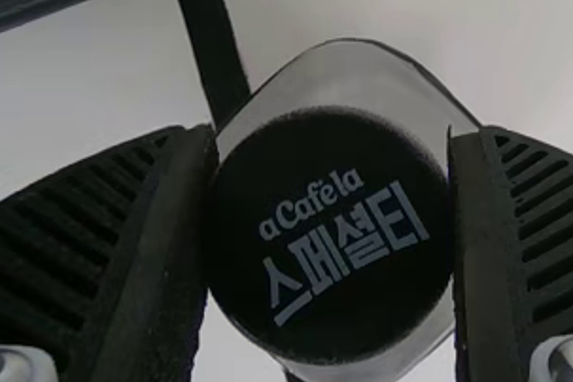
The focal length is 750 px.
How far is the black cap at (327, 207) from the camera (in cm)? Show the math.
True span ≈ 3.6 cm
Edges: (327, 108), (327, 362)
Span in the image = 362 − 108 = 254 px
Depth = focal length × true span ÷ span in the image = 750 × 3.6 ÷ 254 = 10.6 cm
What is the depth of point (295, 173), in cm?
10.6
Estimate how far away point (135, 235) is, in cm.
9.1
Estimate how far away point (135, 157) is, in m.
0.108
